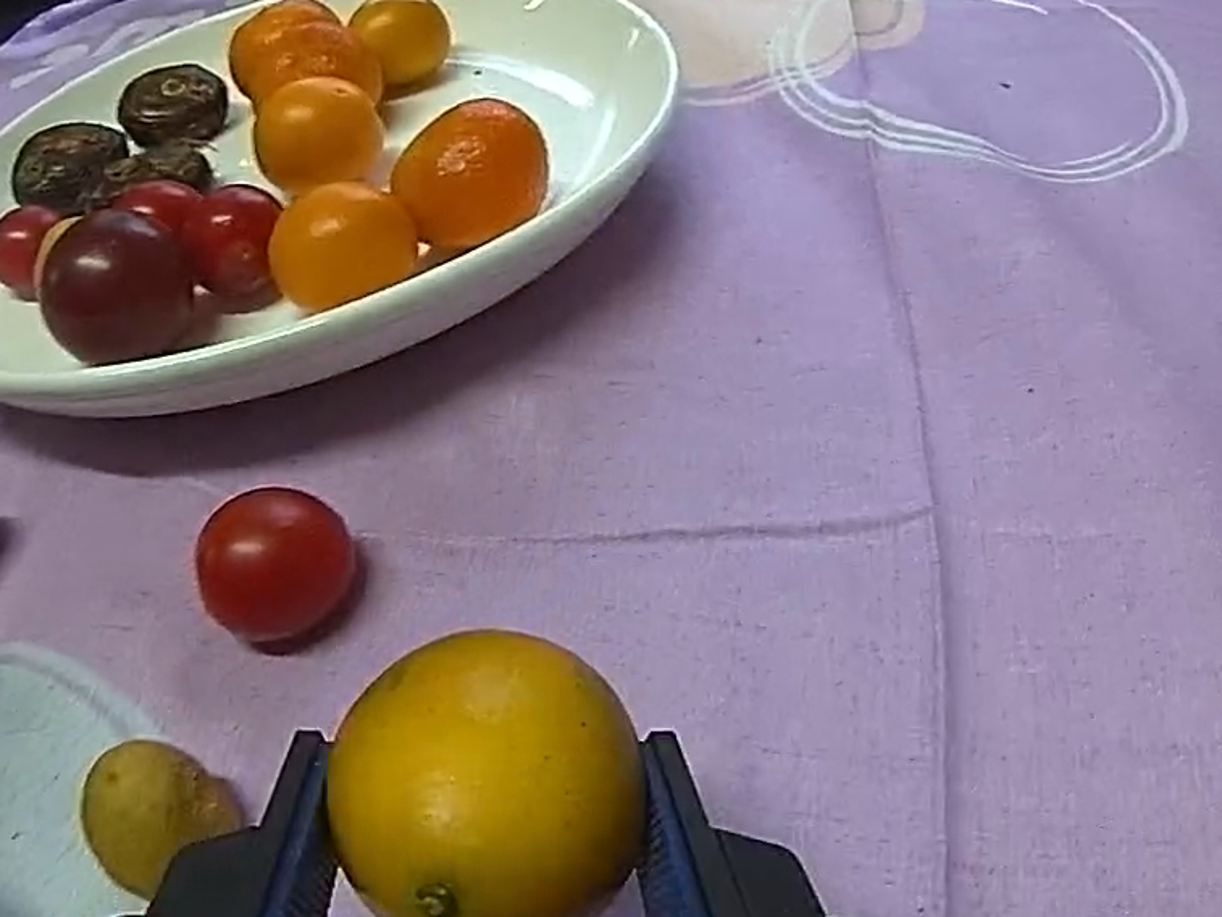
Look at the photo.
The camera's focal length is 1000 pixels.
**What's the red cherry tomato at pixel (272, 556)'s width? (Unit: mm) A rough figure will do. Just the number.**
31

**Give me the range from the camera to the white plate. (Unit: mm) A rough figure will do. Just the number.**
310

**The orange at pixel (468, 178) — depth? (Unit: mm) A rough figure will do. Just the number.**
232

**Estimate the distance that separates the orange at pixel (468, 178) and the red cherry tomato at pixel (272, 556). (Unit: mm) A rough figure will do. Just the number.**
108

